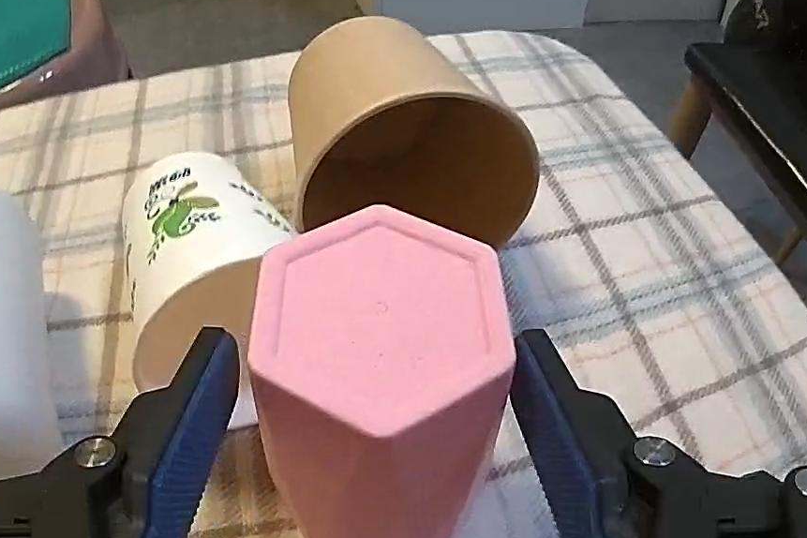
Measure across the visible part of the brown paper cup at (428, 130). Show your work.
True size ≈ 8.4 cm
Endpoints: (291, 119), (533, 139)
Size in pixels = √((533 - 291)² + (139 - 119)²) = 243 px
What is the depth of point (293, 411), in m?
0.094
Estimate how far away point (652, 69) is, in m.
1.390
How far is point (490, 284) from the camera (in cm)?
10.7
